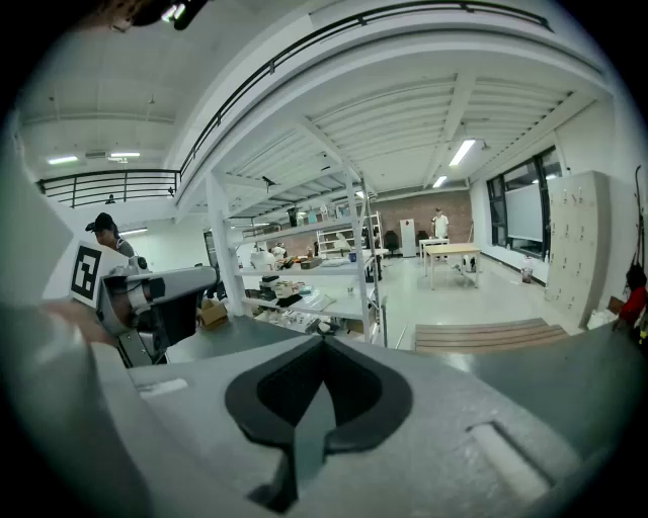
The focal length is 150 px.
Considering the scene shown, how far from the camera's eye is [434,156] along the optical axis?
265.9cm

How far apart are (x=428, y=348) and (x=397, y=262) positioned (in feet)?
14.448

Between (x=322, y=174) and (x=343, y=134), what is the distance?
1576mm

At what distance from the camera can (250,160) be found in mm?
2288

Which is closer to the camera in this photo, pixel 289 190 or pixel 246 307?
pixel 289 190

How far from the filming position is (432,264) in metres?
2.603

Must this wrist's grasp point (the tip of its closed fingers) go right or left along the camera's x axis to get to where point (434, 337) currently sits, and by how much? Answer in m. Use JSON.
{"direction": "right", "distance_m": 1.139}

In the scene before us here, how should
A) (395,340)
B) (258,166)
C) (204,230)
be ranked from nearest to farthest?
1. (395,340)
2. (258,166)
3. (204,230)

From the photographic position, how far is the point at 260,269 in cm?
189.0

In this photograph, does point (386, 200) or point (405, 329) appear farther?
point (386, 200)

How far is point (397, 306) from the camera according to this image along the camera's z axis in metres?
2.437

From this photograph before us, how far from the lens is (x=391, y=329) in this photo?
6.162 ft

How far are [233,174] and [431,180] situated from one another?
5.691m

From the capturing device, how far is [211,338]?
1.628 m

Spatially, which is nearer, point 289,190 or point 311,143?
point 289,190

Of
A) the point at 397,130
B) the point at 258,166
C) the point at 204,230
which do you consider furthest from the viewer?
the point at 204,230

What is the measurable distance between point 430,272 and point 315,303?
3.521 metres

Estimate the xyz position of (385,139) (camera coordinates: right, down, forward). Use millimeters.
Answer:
(1065, -2152, 2176)

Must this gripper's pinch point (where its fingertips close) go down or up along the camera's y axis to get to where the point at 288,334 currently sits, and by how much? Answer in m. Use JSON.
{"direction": "down", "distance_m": 0.794}

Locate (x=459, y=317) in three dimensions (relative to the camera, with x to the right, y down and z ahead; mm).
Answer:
(1909, 796, 1695)

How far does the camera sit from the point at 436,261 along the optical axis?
4459mm

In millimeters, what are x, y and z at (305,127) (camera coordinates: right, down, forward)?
(-238, -1637, 1526)

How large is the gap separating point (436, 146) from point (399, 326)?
3540 mm

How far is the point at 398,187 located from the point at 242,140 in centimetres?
525.9

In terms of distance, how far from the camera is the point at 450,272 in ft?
10.936

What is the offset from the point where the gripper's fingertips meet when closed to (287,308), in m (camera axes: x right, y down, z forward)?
(-0.425, 0.487, 1.589)

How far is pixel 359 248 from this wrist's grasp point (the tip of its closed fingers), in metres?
1.110
